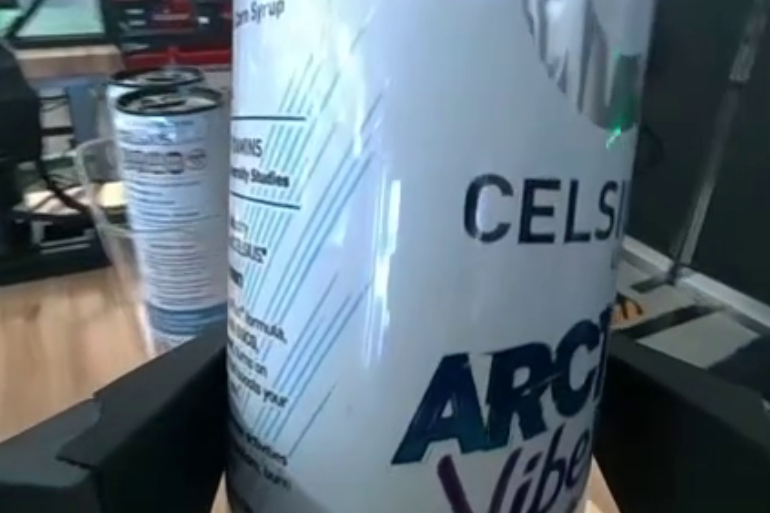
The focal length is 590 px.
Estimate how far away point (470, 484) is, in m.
0.071
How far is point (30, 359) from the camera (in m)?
0.361
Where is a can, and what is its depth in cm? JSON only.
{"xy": [441, 44], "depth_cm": 6.2}
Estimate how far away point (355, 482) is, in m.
0.071
